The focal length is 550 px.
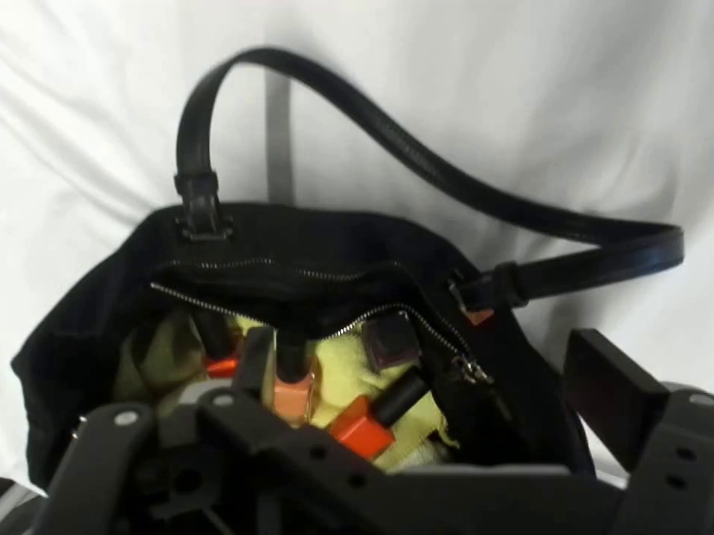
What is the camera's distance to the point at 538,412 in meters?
0.25

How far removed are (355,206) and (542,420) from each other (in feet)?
0.52

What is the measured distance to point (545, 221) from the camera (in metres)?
0.31

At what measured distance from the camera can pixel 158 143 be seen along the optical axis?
334 mm

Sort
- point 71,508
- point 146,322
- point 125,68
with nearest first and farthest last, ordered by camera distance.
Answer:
1. point 71,508
2. point 125,68
3. point 146,322

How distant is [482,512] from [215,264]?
207 mm

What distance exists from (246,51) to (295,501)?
25.2 cm

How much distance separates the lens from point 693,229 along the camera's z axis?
303mm

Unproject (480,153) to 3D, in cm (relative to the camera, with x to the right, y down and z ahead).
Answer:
(6.7, -6.2, 30.4)

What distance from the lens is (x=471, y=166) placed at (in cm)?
30.8

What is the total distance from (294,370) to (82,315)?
0.381ft

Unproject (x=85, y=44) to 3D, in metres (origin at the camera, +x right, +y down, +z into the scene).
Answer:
(-0.163, -0.133, 0.317)

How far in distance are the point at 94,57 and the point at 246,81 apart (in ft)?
0.32

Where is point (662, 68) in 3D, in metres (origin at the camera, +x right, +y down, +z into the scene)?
(0.146, -0.096, 0.274)

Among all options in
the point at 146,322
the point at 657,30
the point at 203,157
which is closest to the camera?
the point at 203,157

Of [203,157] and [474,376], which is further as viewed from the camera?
[474,376]

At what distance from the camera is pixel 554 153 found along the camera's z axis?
0.978 ft

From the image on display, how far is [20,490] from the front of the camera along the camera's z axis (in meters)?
1.00

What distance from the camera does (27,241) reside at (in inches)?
15.03

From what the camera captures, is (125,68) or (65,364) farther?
(125,68)

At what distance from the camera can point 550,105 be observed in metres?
0.29

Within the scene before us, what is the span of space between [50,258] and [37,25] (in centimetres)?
15.8

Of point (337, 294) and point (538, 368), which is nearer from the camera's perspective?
point (538, 368)
